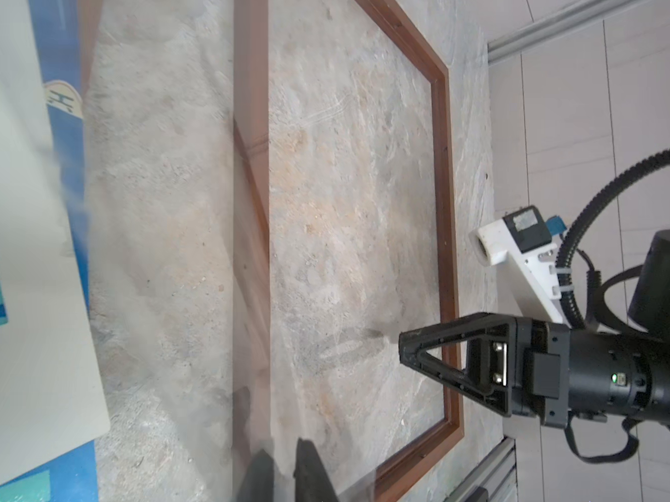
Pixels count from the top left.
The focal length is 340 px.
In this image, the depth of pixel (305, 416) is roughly twenty-two centimetres.
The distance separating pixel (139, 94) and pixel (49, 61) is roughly four centimetres.
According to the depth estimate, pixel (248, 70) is twenty-one centimetres from the camera.
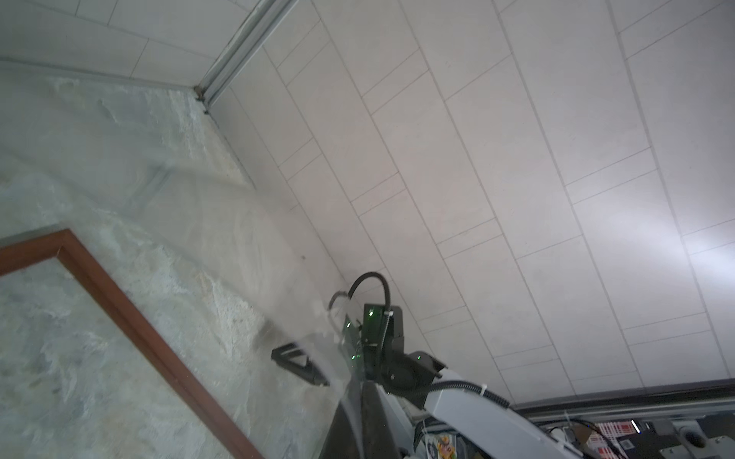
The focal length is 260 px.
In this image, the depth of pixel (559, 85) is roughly forty-two centimetres.
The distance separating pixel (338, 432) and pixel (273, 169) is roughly sixty-five centimetres.
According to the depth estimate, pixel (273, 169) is sixty-four centimetres from the camera.
